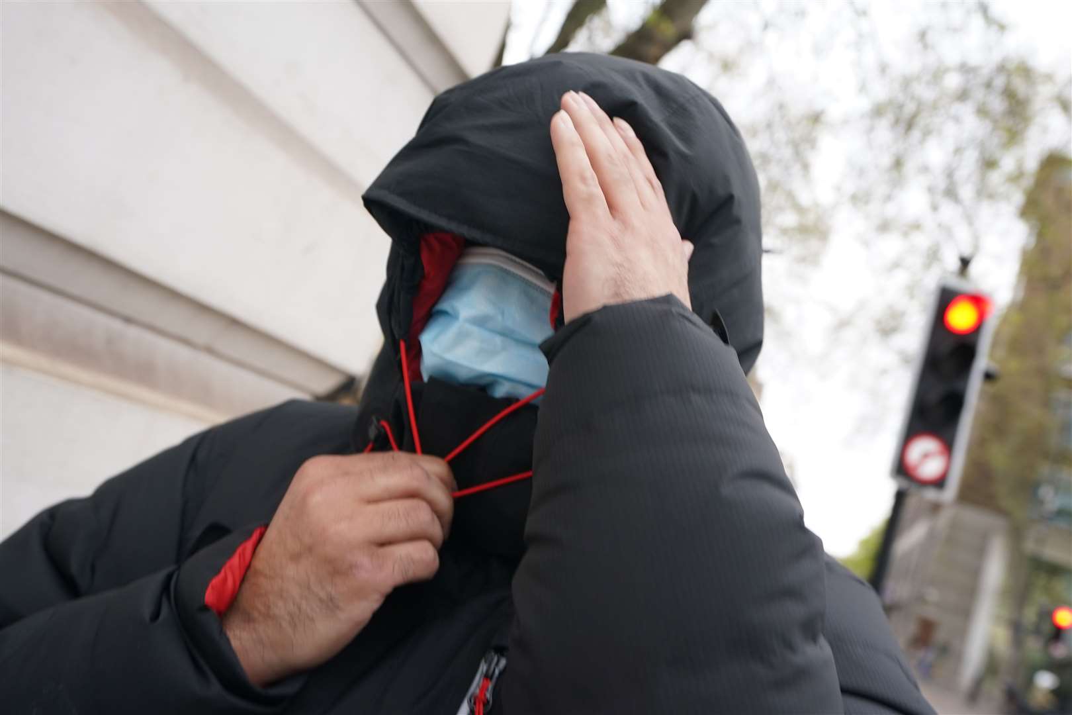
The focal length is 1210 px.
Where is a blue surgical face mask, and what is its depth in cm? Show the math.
Pixel: (490, 326)
Edge pixels: (478, 386), (503, 251)
Apparent size = sqrt((503 - 478)^2 + (386 - 251)^2) = 137 px
Physical size: about 10.4 cm
Depth = focal length * physical size / apparent size = 1210 * 10.4 / 137 = 91.9 cm
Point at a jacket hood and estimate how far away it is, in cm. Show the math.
Pixel: (531, 221)
Edge pixels: (389, 448), (672, 75)
Apparent size = sqrt((672 - 389)^2 + (448 - 75)^2) = 468 px
Physical size: about 34.3 cm
Depth = focal length * physical size / apparent size = 1210 * 34.3 / 468 = 88.7 cm
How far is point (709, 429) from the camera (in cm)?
71.1
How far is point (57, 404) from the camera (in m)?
1.298
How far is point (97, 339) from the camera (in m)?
1.335
